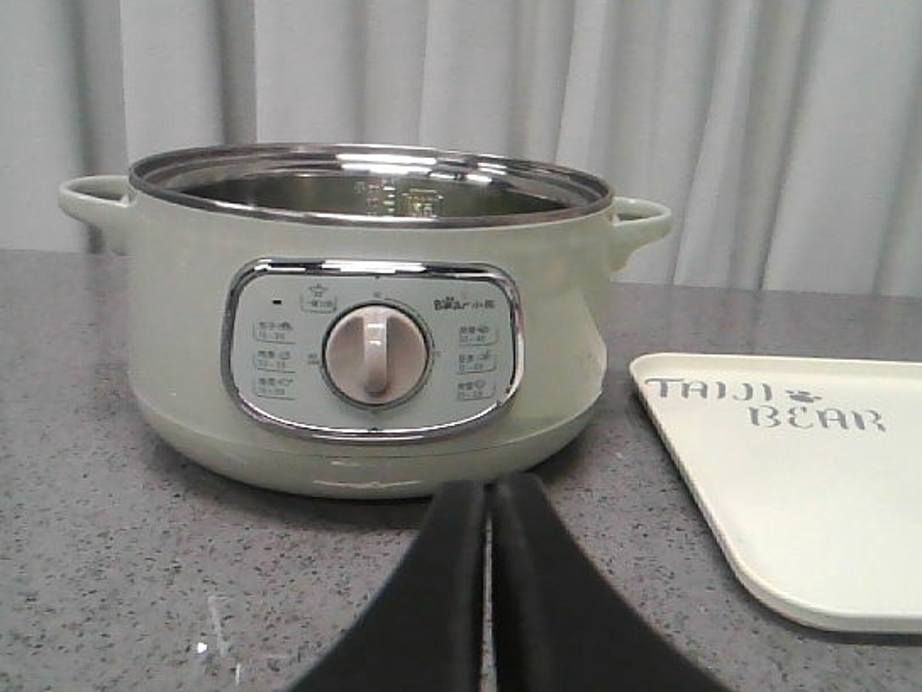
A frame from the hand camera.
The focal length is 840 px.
Prompt: How far forward along the tool axis does the tray @ (868, 492) sit relative to the gripper's fingertips? [meters]
Response: 0.25m

Prompt: Camera view: the tray @ (868, 492) left or right of the gripper?
Response: Right

